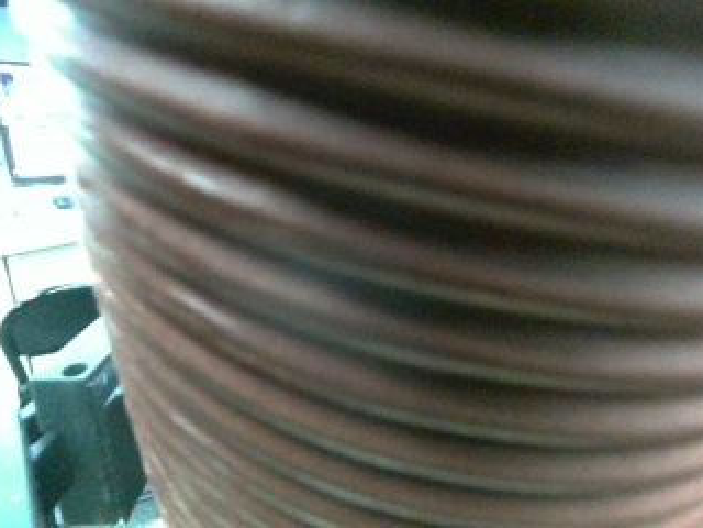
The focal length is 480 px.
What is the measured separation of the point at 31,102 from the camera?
1.45 meters

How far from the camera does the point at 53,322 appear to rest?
2.966 feet

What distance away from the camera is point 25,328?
892mm

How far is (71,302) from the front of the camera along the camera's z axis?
0.88 m

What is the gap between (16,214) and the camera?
1.42 m

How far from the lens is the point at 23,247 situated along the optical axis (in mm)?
1281

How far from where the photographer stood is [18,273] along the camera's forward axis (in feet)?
4.18
